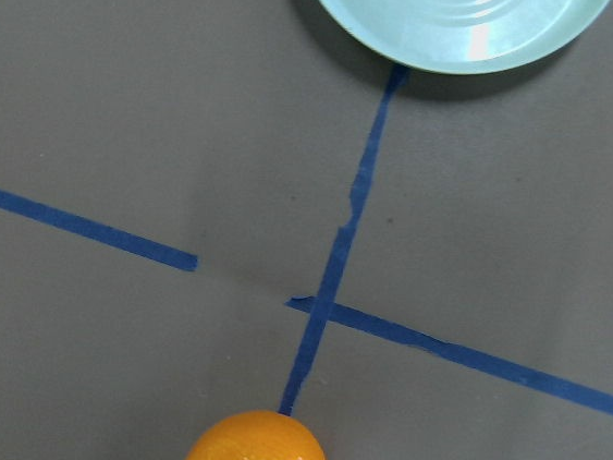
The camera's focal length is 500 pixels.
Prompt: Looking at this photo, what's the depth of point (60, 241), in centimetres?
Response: 28.4

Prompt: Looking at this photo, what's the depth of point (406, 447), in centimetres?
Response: 26.3

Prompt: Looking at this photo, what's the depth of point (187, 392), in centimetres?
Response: 27.1

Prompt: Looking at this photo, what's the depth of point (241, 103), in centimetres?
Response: 28.8

